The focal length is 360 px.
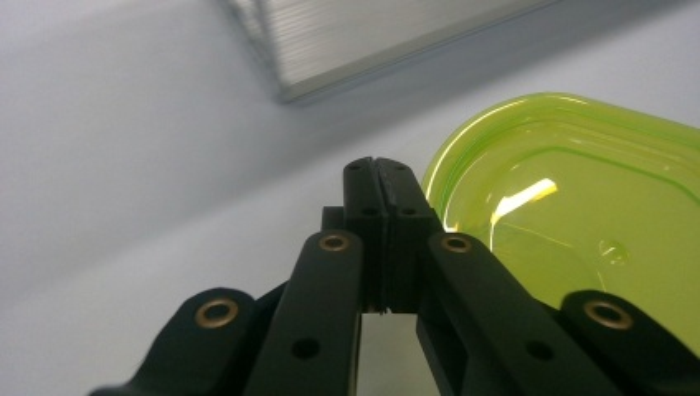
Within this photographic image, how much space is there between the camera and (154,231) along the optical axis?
160mm

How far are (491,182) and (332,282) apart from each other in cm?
11.9

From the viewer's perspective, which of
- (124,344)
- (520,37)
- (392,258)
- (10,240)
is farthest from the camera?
(520,37)

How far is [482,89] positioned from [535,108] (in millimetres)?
53

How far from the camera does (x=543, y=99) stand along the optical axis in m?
0.157

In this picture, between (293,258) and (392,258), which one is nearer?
(392,258)

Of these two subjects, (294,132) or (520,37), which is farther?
(520,37)

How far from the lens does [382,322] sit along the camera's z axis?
14.1 centimetres

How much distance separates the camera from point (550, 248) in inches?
5.92

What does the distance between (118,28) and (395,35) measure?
178 mm

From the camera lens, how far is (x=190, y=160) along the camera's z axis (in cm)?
17.9

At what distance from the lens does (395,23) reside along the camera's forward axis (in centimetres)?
21.0

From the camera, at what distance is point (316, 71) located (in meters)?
0.189

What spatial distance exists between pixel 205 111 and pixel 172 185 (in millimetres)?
48

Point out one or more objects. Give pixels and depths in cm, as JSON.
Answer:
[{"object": "green lid", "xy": [578, 198], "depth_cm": 16.0}]

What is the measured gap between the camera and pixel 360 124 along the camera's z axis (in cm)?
19.1

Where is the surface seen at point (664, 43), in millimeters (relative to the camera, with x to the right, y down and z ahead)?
(199, -98, 226)

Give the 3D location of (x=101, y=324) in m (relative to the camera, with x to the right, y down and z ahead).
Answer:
(-0.098, 0.050, 0.140)
